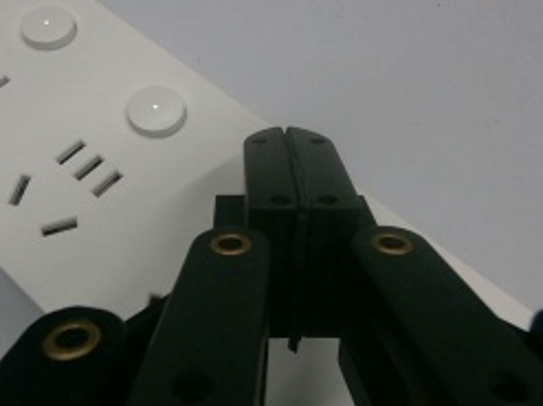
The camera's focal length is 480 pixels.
Which appears later when sweeping across the photo from right to left, the power strip or the round switch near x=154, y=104? Answer in JSON. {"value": "the power strip"}
If the power strip is handed over to where the round switch sits, which way does it travel in the image, right or left? Answer in JSON. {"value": "right"}
